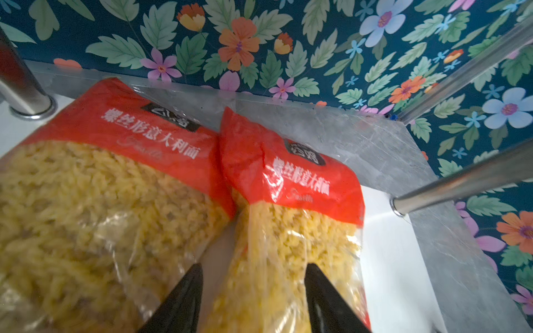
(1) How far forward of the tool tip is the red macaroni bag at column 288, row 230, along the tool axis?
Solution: 0.052 metres
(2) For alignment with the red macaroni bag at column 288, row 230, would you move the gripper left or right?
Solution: right
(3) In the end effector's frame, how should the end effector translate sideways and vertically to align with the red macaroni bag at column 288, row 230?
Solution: right 0.028 metres, down 0.022 metres
